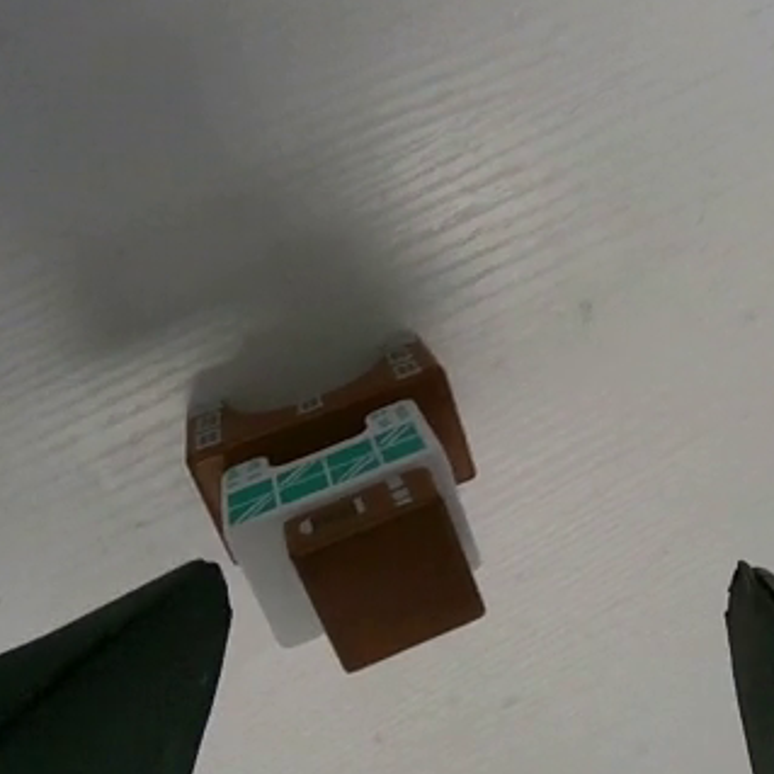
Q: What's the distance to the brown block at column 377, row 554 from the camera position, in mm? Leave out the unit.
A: 174
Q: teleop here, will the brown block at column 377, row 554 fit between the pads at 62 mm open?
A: yes
